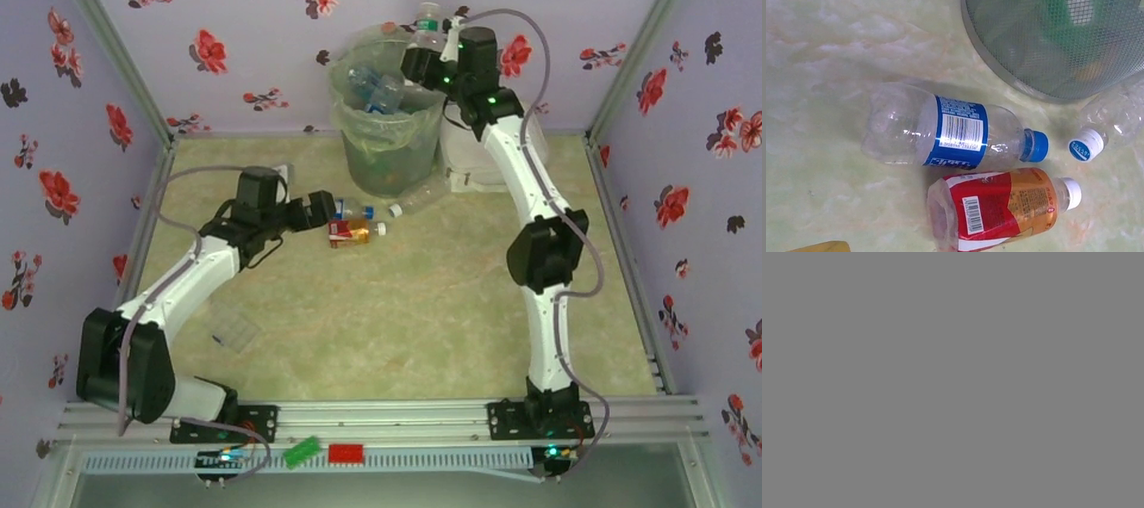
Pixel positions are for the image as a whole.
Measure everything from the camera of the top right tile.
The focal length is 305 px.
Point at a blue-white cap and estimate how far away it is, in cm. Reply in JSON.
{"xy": [1087, 144], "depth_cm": 29.8}
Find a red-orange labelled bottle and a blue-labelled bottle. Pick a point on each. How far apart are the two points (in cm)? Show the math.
Red-orange labelled bottle: pixel (999, 209), depth ≈ 22.0 cm
Blue-labelled bottle: pixel (953, 132), depth ≈ 22.4 cm
Difference across the image ≈ 6.5 cm
Depth difference = 22.4 - 22.0 = 0.4 cm
Straight-line distance = sqrt(difference across the image^2 + depth difference^2) = sqrt(6.5^2 + 0.4^2) = 6.5 cm
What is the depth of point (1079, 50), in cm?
25.6
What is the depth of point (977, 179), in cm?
22.5
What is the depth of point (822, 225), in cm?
21.8
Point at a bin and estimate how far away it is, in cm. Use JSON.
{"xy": [1091, 28], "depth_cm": 23.1}
